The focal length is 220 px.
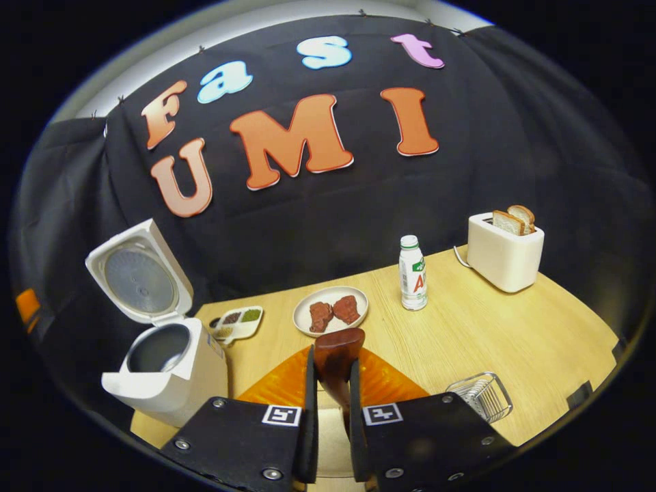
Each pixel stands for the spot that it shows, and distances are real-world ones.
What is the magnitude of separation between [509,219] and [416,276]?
280 mm

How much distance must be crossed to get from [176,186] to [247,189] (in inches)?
11.95

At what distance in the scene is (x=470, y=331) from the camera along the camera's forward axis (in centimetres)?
34.3

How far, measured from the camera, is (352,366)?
0.349 ft

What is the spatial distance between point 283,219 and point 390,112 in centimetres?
55.6

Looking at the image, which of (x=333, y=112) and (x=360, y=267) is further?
(x=360, y=267)

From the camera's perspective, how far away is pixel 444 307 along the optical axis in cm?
44.6

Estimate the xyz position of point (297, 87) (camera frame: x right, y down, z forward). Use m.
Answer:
(-0.102, -0.603, 0.546)

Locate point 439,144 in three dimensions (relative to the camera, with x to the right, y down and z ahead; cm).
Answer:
(38.4, -40.2, 61.8)

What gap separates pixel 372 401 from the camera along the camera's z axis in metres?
0.073

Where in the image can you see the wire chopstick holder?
(482, 394)

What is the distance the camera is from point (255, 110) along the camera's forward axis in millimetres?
576

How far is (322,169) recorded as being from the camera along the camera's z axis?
66.4 cm

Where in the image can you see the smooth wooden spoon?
(337, 352)

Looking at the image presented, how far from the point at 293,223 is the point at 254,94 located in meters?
0.555

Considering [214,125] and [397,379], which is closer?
[397,379]

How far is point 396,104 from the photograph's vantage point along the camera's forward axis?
1.857 feet

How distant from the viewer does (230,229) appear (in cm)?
74.1
